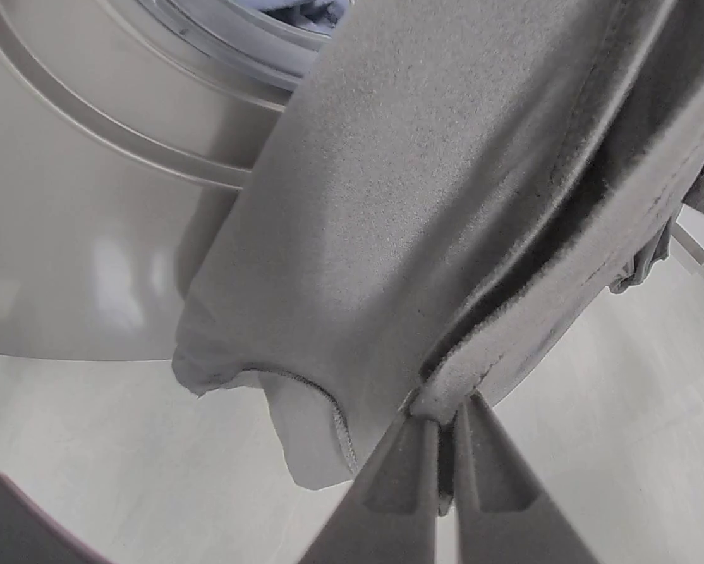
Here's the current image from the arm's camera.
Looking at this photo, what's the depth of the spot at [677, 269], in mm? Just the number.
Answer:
1155
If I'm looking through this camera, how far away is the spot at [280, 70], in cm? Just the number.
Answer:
14.9
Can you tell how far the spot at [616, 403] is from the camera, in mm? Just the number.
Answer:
489
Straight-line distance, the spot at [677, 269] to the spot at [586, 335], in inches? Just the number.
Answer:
50.3
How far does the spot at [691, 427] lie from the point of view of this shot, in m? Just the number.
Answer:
0.485
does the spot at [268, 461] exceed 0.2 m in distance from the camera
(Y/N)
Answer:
Y.
